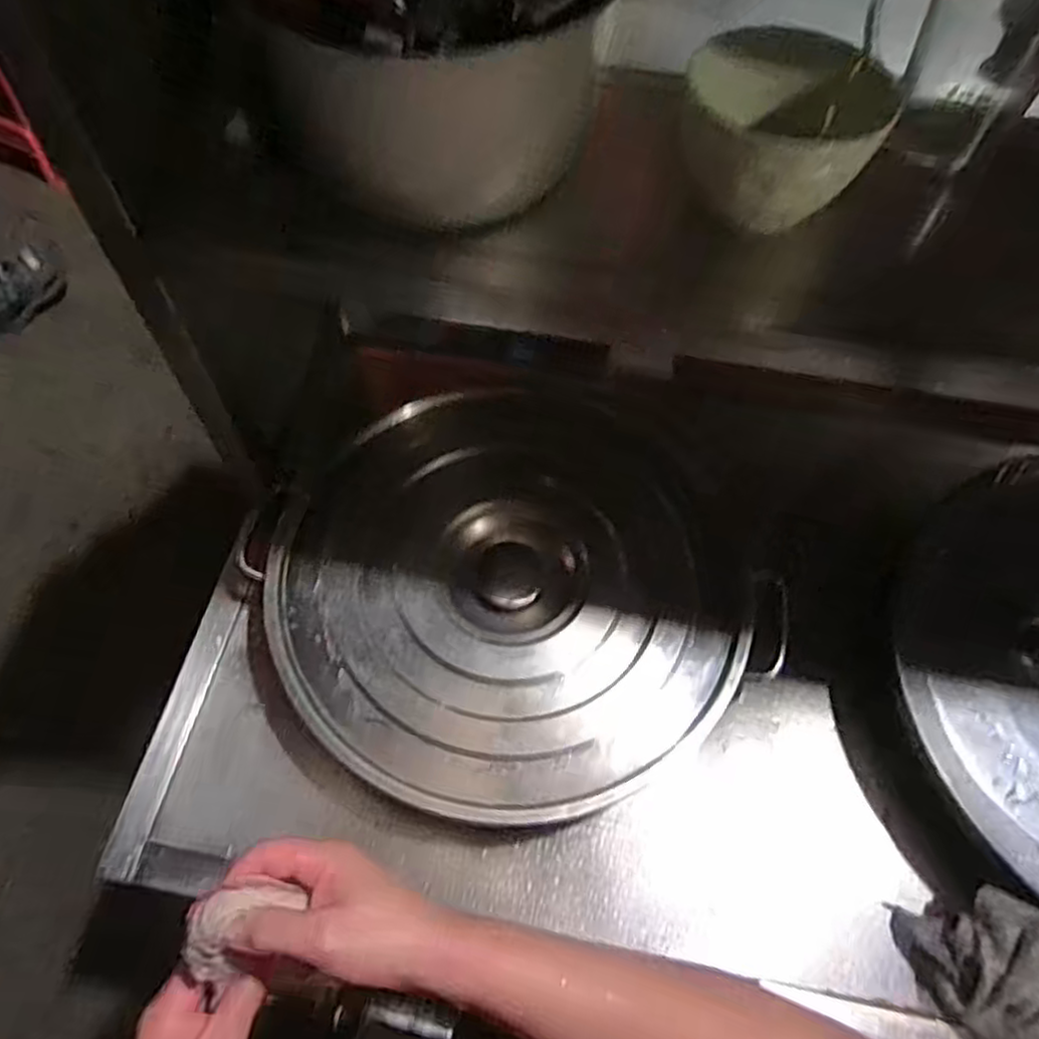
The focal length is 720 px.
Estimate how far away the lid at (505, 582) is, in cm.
63.2
